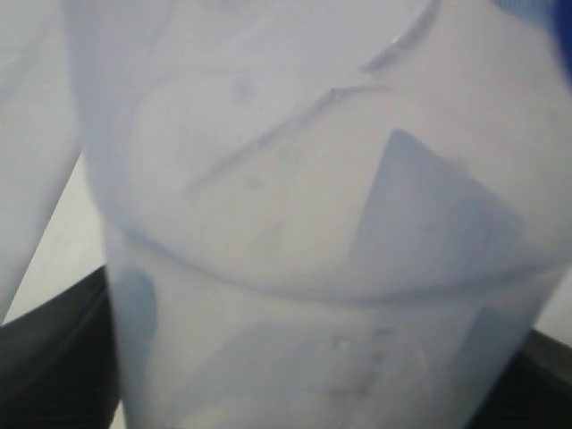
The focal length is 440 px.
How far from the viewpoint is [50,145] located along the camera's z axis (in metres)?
0.569

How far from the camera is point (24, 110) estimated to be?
0.558m

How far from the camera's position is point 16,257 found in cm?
48.9

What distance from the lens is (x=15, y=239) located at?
0.496 meters

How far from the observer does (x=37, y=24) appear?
61.2cm

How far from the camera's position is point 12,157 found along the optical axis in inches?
20.70
